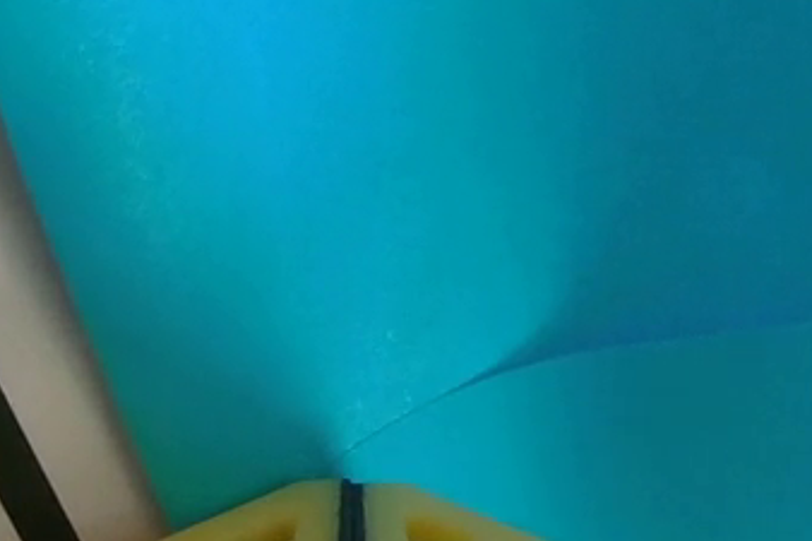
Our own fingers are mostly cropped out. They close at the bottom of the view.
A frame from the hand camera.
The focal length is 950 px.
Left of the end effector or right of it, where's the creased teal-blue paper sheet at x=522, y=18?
right

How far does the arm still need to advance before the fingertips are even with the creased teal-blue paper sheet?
3.7 cm

